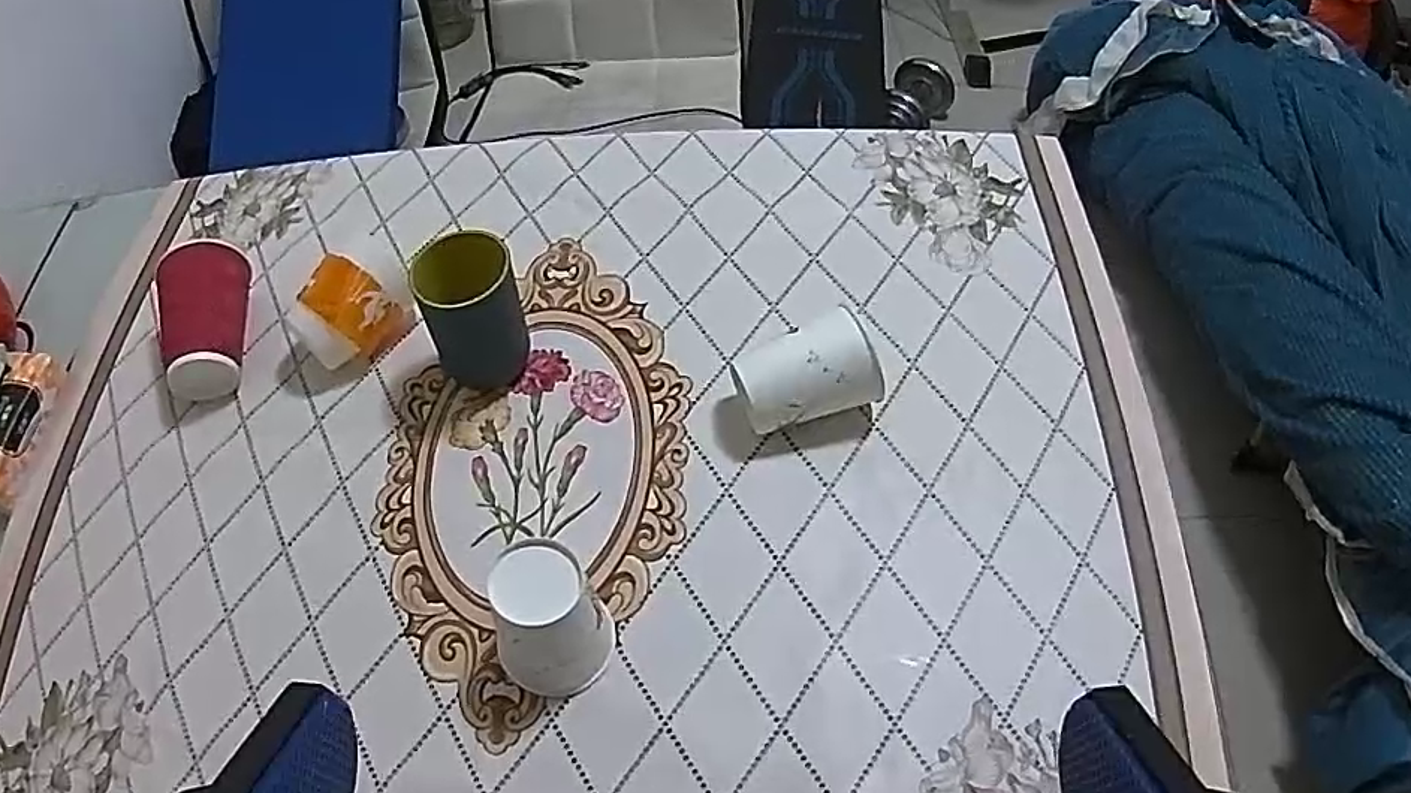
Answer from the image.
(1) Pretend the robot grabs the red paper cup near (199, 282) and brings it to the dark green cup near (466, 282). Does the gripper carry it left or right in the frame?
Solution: right
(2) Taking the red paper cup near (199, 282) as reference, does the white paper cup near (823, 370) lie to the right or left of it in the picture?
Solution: right
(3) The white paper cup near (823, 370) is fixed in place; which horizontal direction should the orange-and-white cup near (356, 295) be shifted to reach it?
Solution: right
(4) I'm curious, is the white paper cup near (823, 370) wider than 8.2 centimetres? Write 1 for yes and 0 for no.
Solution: 0
